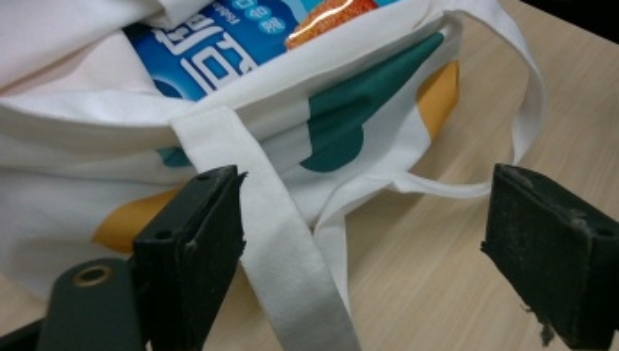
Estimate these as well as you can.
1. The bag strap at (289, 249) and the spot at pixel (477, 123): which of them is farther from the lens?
the spot at pixel (477, 123)
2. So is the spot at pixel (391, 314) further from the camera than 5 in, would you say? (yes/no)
yes
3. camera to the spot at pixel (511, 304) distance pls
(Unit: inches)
around 9.0 in
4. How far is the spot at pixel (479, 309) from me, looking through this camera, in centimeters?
around 22.6 cm
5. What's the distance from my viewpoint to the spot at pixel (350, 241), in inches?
around 9.7 in
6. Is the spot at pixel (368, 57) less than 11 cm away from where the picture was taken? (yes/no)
no
